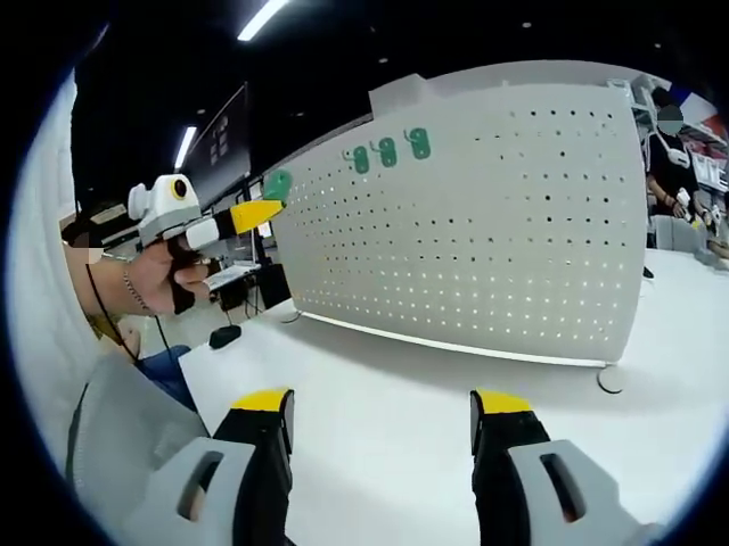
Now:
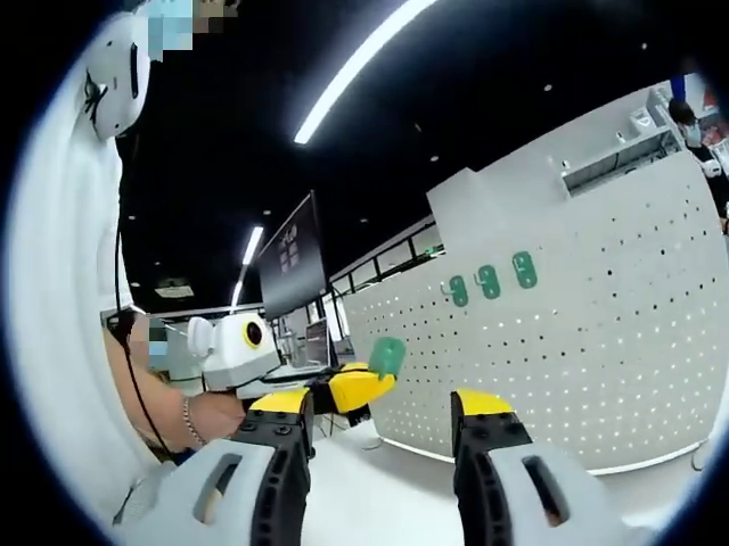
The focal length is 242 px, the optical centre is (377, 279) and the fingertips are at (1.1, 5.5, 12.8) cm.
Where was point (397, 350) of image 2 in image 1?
[285, 180]
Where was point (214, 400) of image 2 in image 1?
[147, 253]
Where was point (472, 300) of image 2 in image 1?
[372, 168]
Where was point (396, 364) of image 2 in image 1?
[285, 192]
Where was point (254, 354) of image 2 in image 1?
[180, 205]
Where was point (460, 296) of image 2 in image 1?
[362, 164]
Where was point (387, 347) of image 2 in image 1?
[278, 178]
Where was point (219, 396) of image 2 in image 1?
[151, 247]
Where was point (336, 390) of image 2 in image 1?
[236, 218]
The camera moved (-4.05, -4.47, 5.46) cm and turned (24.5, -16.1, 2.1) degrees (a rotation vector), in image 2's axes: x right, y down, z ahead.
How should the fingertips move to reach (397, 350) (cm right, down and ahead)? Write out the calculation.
In image 1: (285, 180)
Lens distortion: too large to triangulate
Depth by eye ≈ 17.8 cm
Right of the camera ≈ 1.6 cm
Down from the camera ≈ 5.4 cm
From the fingertips = (right, down, depth) - fingertips = (1.6, 5.4, 17.8) - (1.1, 5.5, 12.8) = (0.5, -0.1, 5.0) cm
Would closing now pinch that exact spot? no
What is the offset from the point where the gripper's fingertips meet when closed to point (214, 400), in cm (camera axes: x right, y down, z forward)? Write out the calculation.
In image 1: (147, 253)
Lens distortion: too large to triangulate
Depth by eye ≈ 16.3 cm
Right of the camera ≈ -14.9 cm
Down from the camera ≈ 11.1 cm
From the fingertips = (right, down, depth) - fingertips = (-14.9, 11.1, 16.3) - (1.1, 5.5, 12.8) = (-16.0, 5.6, 3.5) cm
Would closing now pinch that exact spot? no
